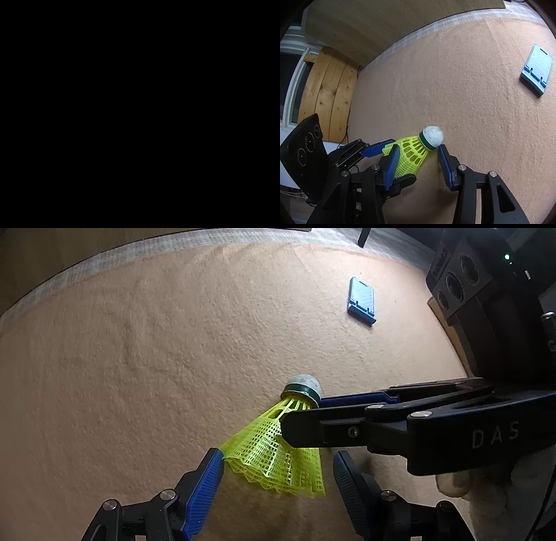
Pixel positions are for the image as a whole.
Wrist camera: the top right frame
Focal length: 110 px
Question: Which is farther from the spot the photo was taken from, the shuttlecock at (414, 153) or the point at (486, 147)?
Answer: Looks like the shuttlecock at (414, 153).

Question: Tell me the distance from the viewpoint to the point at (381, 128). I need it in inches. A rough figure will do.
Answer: Its depth is about 8in.

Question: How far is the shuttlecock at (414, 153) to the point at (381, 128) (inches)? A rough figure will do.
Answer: They're about 4in apart.

